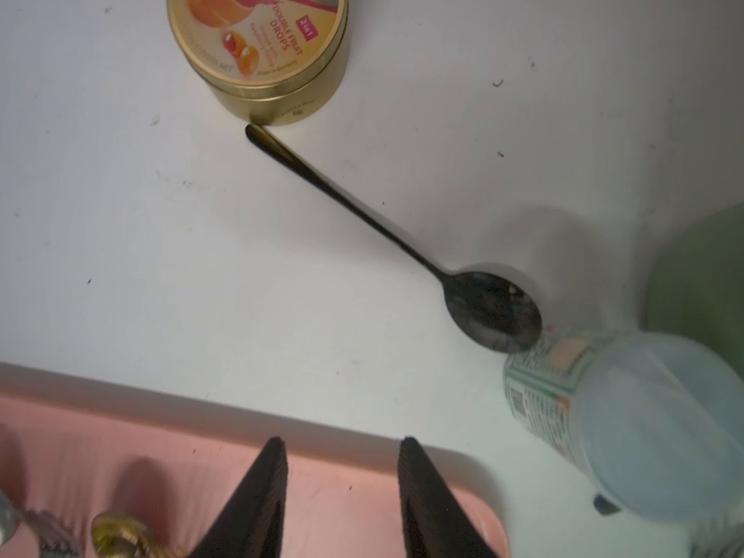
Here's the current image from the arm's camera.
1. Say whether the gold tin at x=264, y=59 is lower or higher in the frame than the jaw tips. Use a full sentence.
The gold tin at x=264, y=59 is higher in the frame.
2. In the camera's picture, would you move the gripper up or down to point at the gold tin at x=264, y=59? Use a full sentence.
To face the gold tin head-on, the arm should shift in its camera frame up.
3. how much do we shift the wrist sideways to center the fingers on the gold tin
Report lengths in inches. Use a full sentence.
The side-to-side move that centers the gripper on the gold tin is 1.7 inches to the left.
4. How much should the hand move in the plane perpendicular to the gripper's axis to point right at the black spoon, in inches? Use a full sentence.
The gripper is lined up with the black spoon once it moves 0.8 inches to the right and 1.0 inches up.
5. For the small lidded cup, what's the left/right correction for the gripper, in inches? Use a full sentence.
For the fingers to line up with the small lidded cup, the hand should shift 4.2 inches to the right.
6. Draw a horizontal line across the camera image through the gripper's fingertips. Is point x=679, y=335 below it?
No.
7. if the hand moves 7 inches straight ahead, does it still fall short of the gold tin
No.
